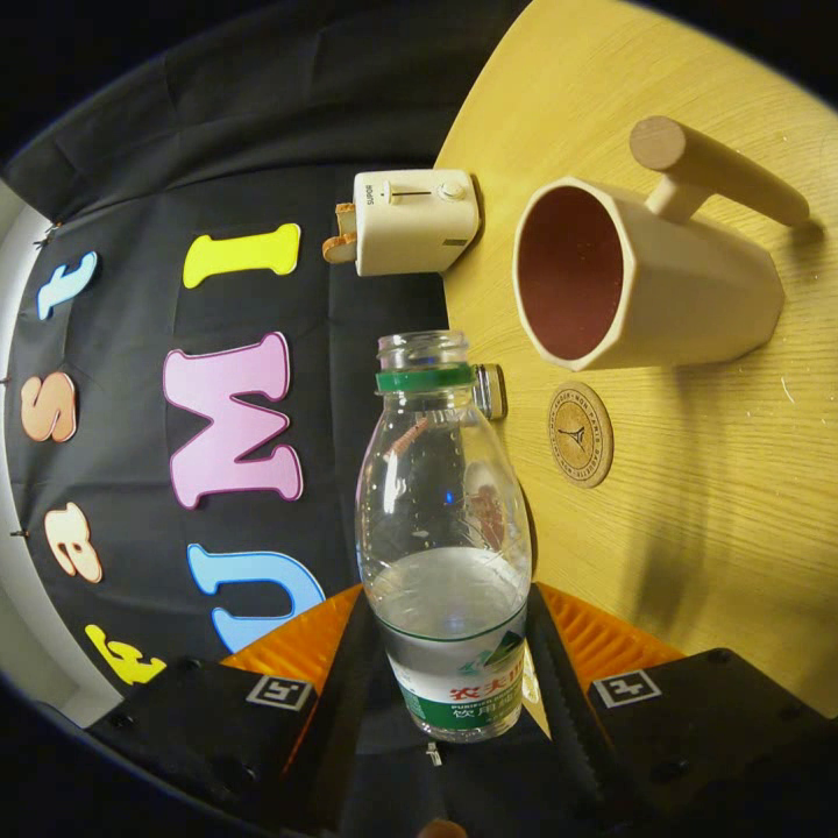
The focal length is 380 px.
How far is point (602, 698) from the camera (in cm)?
6.2
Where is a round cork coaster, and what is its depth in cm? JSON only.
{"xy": [579, 423], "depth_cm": 29.1}
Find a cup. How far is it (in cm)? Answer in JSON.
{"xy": [646, 289], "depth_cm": 9.1}
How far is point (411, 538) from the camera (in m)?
0.105
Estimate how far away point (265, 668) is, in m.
0.077
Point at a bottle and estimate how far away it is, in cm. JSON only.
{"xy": [444, 533], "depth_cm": 10.5}
